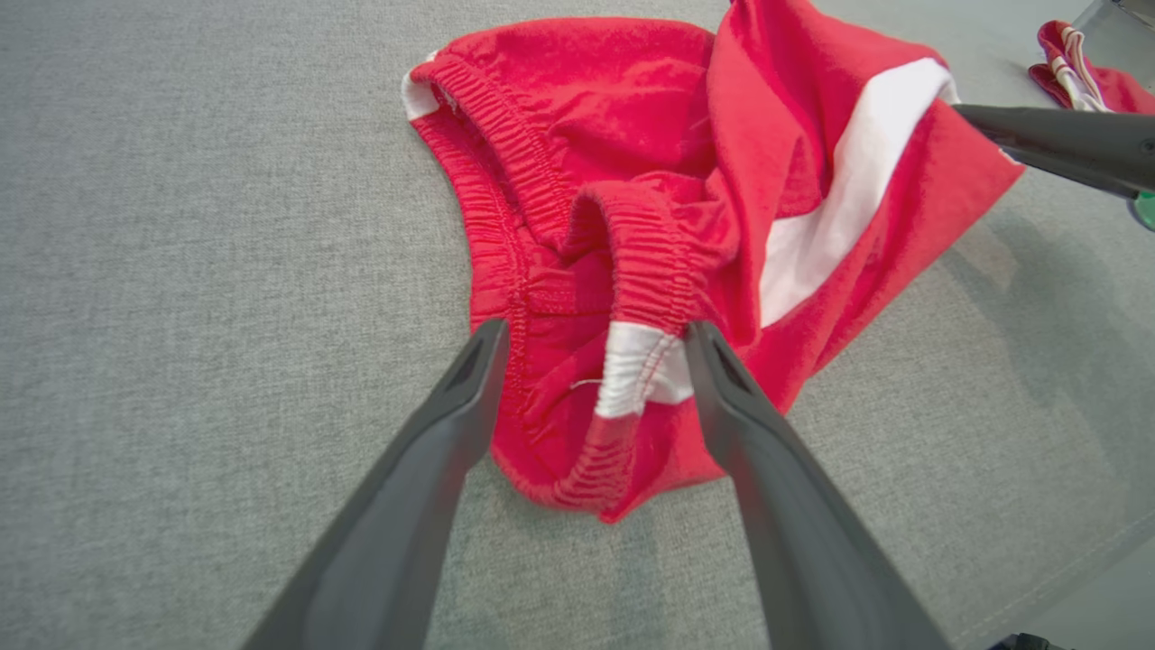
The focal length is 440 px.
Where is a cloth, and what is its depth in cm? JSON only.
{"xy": [650, 136], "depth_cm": 17.7}
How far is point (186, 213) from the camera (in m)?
0.146
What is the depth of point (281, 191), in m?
0.157
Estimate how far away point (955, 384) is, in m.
0.178
